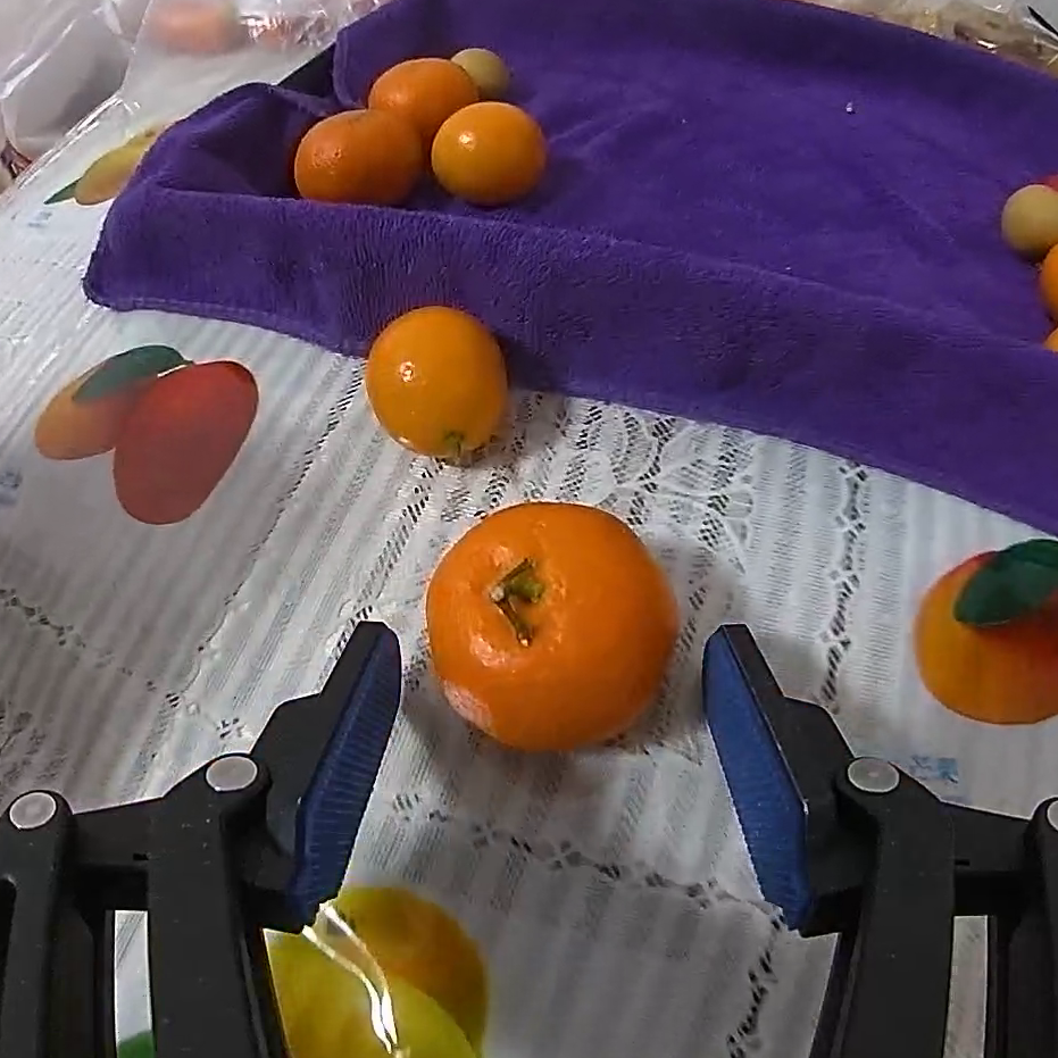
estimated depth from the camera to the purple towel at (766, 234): 19 centimeters
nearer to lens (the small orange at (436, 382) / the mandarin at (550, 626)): the mandarin
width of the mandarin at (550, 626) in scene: 4 centimeters
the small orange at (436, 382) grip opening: 3 centimeters
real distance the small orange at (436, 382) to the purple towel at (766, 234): 11 centimeters
